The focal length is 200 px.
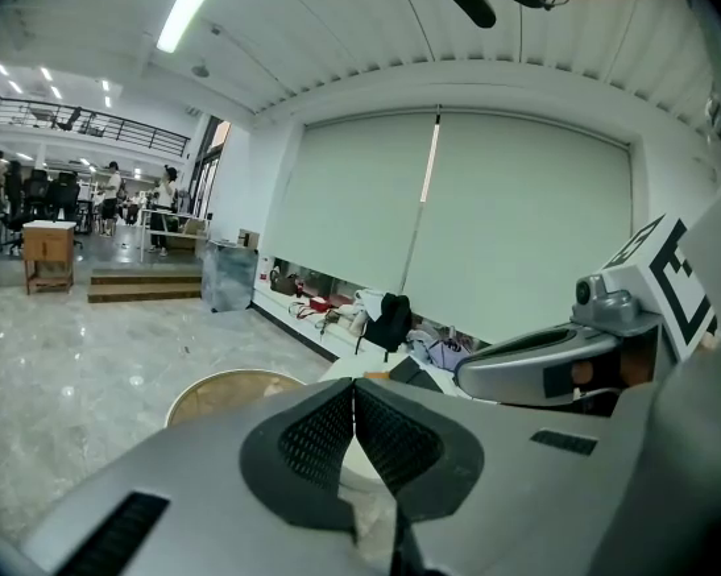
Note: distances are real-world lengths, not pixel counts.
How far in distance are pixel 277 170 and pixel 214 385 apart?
2434 mm

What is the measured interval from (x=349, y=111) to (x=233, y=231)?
2.277 meters

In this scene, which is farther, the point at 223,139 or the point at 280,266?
the point at 223,139

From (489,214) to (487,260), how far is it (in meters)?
0.360

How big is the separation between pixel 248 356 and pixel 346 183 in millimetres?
1898

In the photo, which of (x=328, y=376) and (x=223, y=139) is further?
(x=223, y=139)

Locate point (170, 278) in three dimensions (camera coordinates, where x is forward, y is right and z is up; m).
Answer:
(2.000, -2.509, 0.104)

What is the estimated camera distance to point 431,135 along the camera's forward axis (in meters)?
1.481

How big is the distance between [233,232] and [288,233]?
3.438ft

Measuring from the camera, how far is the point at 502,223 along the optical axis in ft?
4.264

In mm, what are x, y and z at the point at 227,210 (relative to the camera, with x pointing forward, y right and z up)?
(2704, -2151, 1261)

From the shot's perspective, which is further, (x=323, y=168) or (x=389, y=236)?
(x=323, y=168)

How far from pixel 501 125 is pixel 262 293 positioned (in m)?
3.004

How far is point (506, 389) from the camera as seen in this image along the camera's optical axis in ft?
0.327

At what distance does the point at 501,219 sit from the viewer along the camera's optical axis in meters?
1.302

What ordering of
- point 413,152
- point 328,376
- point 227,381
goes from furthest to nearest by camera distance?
point 413,152 → point 328,376 → point 227,381

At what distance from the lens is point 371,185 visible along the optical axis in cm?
178.6

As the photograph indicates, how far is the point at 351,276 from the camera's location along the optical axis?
193.8cm

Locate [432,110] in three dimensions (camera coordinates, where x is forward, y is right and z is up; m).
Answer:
(1.415, 0.698, 1.643)

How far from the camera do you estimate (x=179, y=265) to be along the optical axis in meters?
2.309

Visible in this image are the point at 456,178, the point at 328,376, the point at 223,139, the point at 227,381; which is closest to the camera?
the point at 227,381

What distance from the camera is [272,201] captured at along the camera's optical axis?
7.213 ft

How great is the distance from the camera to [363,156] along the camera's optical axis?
180.3cm
